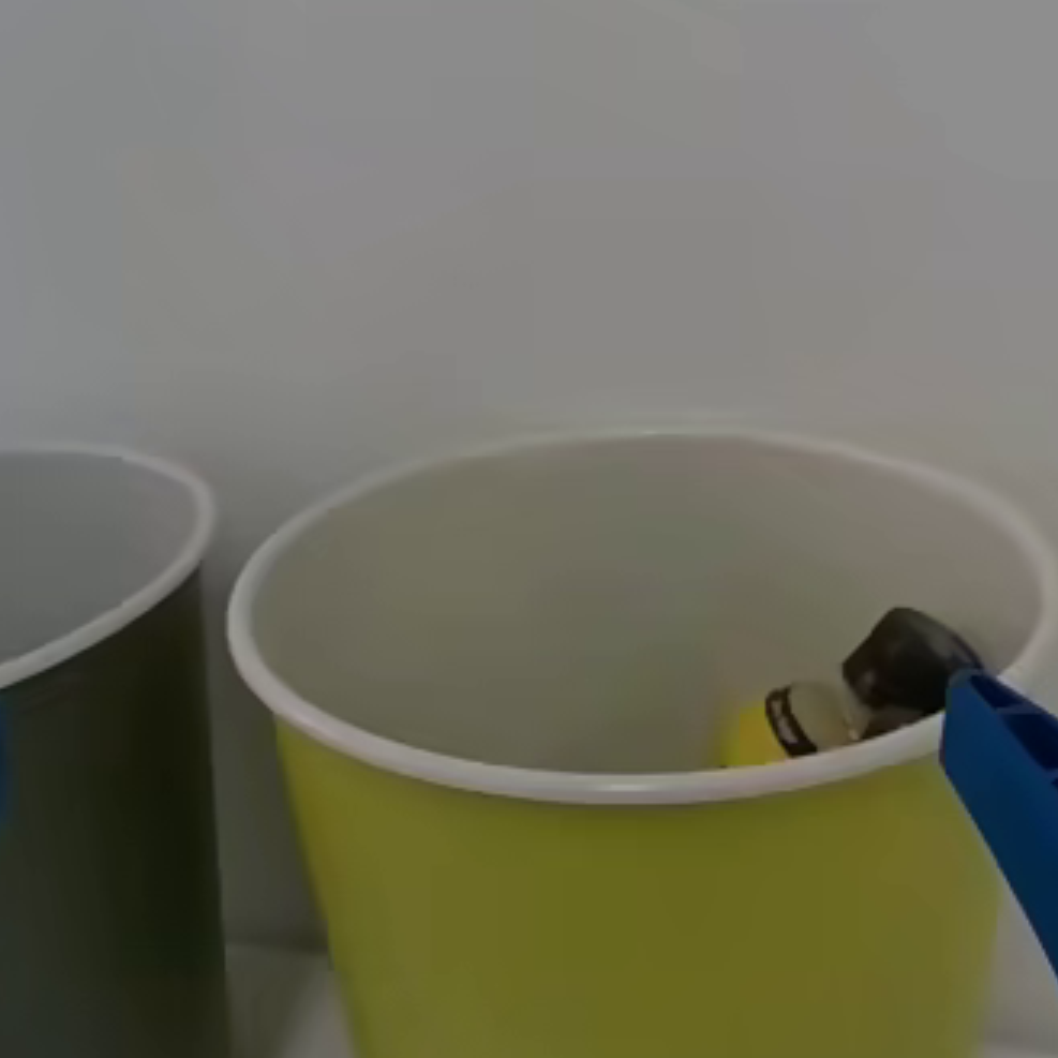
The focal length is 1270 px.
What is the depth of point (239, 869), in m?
0.530
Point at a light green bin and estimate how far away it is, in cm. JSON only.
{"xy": [644, 998], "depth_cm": 25.7}
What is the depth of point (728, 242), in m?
0.403
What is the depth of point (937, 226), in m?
0.385
